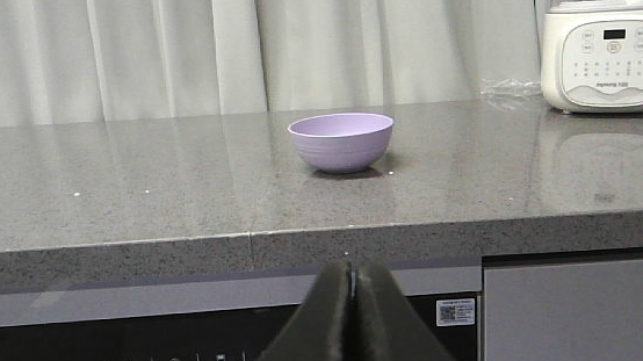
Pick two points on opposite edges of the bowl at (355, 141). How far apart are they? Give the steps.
Physical span ≈ 11.2 cm
Endpoints: (296, 147), (389, 139)
Span in the image = √((389 - 296)² + (147 - 139)²) = 93 px
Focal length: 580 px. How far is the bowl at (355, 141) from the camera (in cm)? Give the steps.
Depth = focal length · physical span / span in the image = 580 · 11.2 / 93 = 69.8 cm
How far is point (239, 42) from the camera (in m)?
1.12
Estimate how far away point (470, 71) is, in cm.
117.6
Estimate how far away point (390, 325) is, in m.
0.09
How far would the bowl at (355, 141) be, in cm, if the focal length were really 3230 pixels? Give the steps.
Depth = focal length · physical span / span in the image = 3230 · 11.2 / 93 = 389.0 cm
